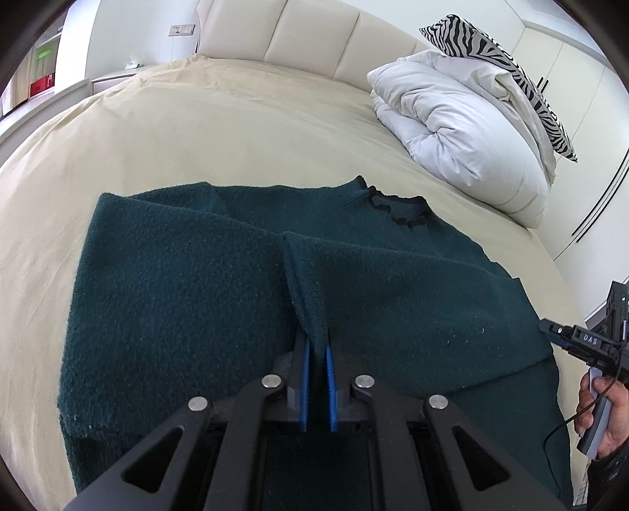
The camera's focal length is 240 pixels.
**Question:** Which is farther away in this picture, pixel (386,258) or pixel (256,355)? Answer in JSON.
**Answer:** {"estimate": "pixel (386,258)"}

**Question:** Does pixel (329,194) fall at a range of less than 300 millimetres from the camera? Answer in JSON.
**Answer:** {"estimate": true}

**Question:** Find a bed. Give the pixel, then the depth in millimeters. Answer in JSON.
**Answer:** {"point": [196, 130], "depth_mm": 216}

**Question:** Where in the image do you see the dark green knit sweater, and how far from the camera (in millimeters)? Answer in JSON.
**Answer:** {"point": [188, 298], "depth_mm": 99}

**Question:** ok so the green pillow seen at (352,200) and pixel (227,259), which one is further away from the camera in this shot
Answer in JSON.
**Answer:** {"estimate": null}

